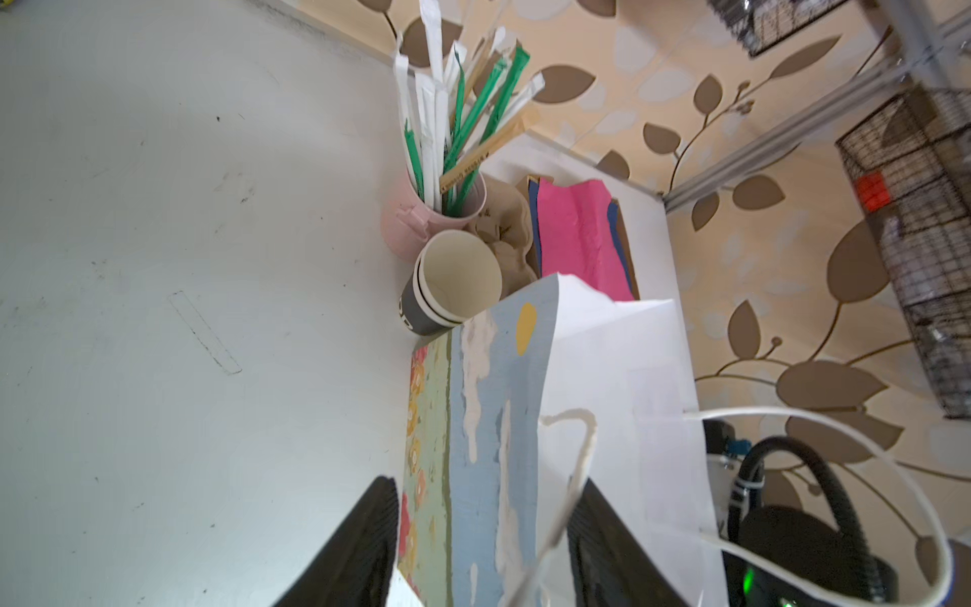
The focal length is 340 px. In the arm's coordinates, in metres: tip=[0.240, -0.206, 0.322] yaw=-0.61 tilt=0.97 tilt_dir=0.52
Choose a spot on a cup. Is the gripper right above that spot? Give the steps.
Cup: at (409, 222)
Where the gripper would land: (321, 460)
Gap right in the image ≈ 0.040 m
Gap up in the image ≈ 0.223 m
Image right, in the arm's axes = (cos(yaw), sin(yaw)) = (cos(-0.61), sin(-0.61)) = (0.820, -0.573)
Image up, in the arm's axes = (-sin(yaw), cos(yaw)) = (0.573, 0.820)
Move = gap right · image right + gap up · image up = 0.040 · (0.820, -0.573) + 0.223 · (0.573, 0.820) = (0.161, 0.160) m
Goal = tip + move = (0.240, -0.206) + (0.161, 0.160) = (0.401, -0.046) m
Distance to move = √(0.161² + 0.160²) = 0.227 m
Lined up (within 0.02 m)? 0.227 ≥ 0.02, so no
